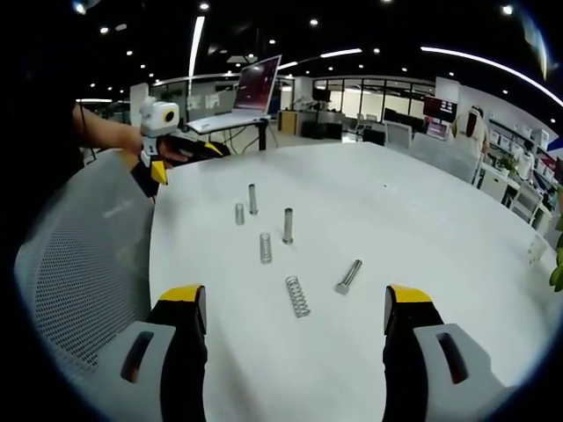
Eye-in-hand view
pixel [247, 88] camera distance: 669mm
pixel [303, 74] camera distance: 5056mm
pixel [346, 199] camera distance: 417mm
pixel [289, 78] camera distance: 5083mm
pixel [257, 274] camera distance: 231mm
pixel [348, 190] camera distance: 461mm
